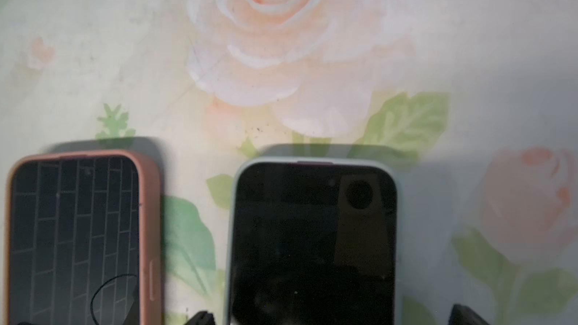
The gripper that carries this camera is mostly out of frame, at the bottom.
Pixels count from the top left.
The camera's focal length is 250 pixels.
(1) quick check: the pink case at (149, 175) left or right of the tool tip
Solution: Easy: left.
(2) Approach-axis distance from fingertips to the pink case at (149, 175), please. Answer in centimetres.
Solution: The pink case at (149, 175): 4.0 centimetres.
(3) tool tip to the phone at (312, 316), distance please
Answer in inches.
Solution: 0.3 inches in a straight line.
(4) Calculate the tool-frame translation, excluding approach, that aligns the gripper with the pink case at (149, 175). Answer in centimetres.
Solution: Shift 8.4 centimetres left and 3.8 centimetres up.
